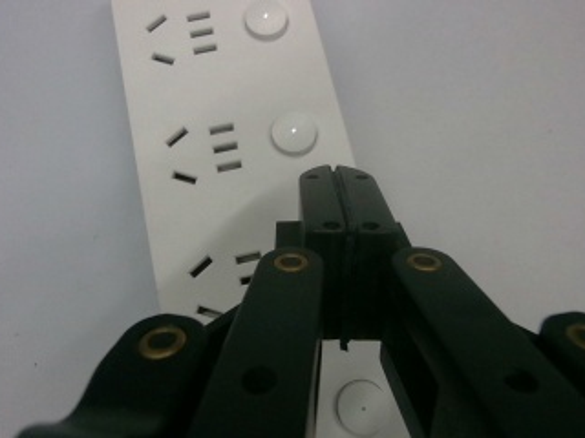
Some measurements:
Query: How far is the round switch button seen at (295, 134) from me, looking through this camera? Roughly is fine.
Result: The camera is 5 inches from the round switch button seen at (295, 134).
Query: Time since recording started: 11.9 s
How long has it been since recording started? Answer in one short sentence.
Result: It has been 11.9 s since recording started.
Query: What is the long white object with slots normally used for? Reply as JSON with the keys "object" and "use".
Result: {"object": "power strip", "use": "plugging several electrical devices into one power supply"}
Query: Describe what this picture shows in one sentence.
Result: A closed black robotic gripper is held above a white power strip with slotted sockets and round buttons, lying on a pale surface.
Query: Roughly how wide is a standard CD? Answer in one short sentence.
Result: A standard CD is 12 centimetres across.
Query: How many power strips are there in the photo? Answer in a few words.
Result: Just one.
